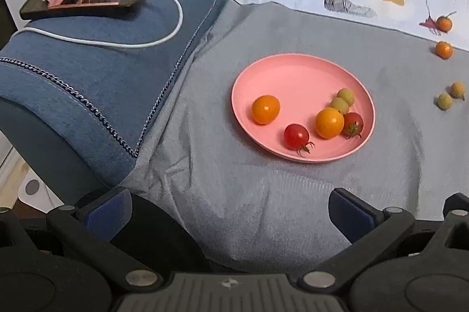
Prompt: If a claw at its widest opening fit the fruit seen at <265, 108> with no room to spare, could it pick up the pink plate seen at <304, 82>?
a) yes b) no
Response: b

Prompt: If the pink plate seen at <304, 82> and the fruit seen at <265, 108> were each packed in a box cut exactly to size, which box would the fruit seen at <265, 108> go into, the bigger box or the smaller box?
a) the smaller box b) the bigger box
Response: a

